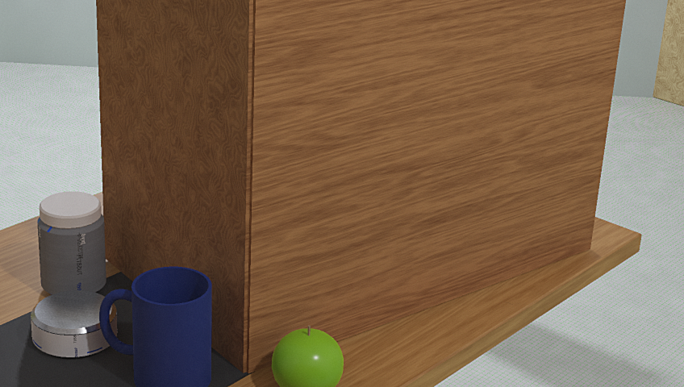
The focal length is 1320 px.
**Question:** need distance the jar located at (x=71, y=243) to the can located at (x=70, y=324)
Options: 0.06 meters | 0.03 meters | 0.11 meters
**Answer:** 0.11 meters

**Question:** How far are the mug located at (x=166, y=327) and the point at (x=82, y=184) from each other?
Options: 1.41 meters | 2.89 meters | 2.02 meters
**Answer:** 2.02 meters

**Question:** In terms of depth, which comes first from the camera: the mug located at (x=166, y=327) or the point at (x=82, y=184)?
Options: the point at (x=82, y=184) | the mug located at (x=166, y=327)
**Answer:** the mug located at (x=166, y=327)

